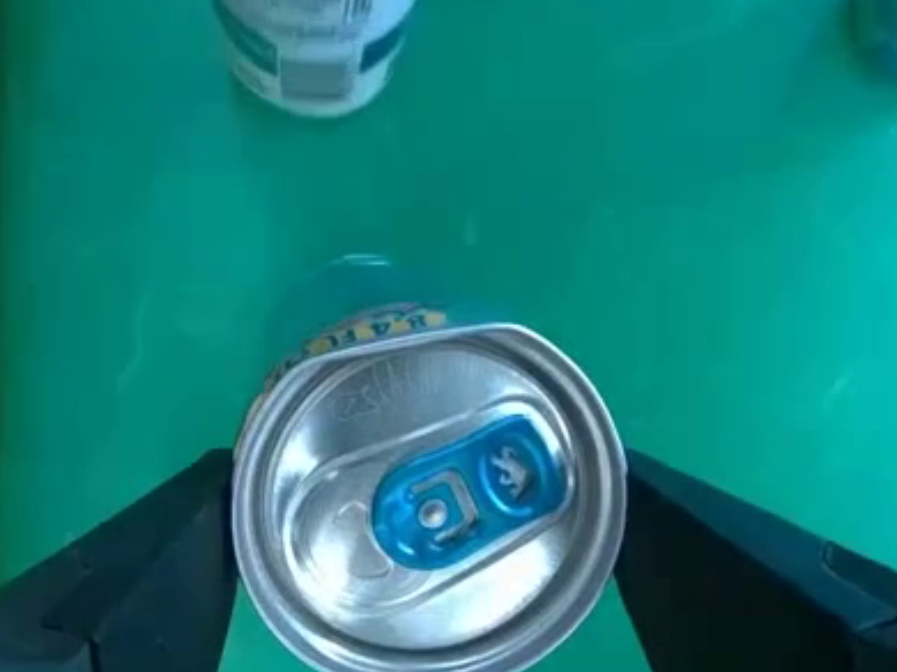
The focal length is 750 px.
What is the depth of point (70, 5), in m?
0.245
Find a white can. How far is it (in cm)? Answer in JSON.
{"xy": [311, 5], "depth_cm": 16.4}
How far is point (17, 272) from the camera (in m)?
0.240
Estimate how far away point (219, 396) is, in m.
0.242
